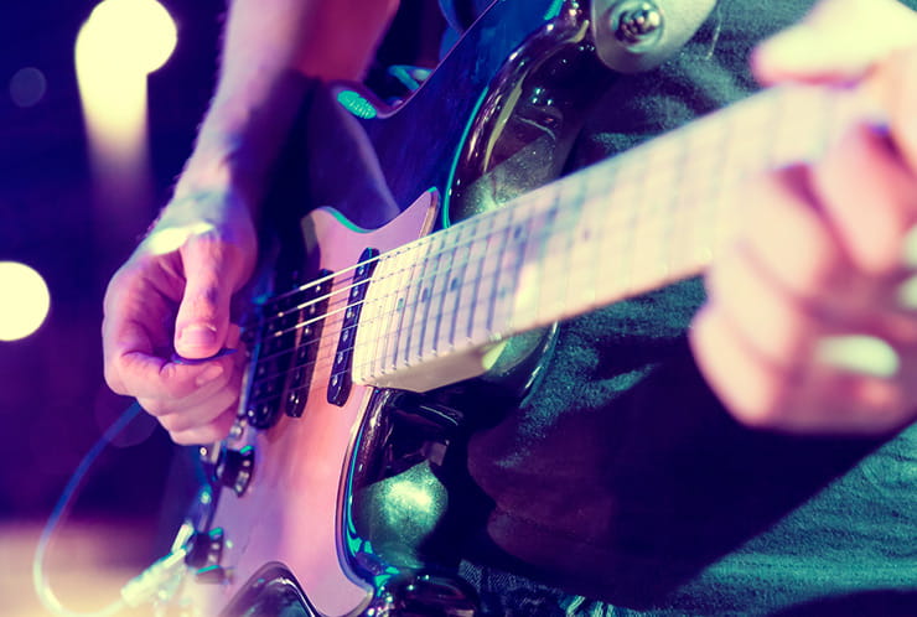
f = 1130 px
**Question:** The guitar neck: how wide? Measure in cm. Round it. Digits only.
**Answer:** 5

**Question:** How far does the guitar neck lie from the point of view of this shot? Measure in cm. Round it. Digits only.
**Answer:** 40

